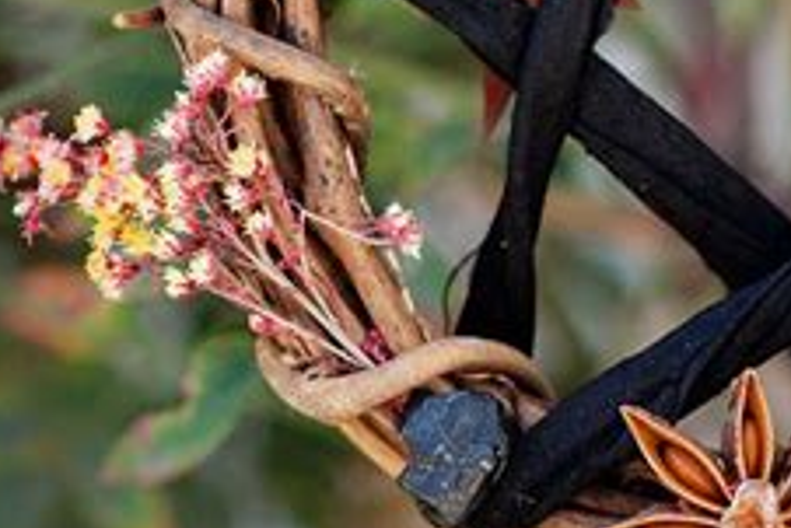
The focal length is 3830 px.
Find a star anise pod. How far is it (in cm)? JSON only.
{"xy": [747, 526], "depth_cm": 39.0}
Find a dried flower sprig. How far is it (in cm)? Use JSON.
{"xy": [166, 201], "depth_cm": 38.5}
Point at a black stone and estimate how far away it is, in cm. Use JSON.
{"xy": [453, 452], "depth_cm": 38.6}
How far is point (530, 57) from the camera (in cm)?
39.3
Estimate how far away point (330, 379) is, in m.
0.391
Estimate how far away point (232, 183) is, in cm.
38.6
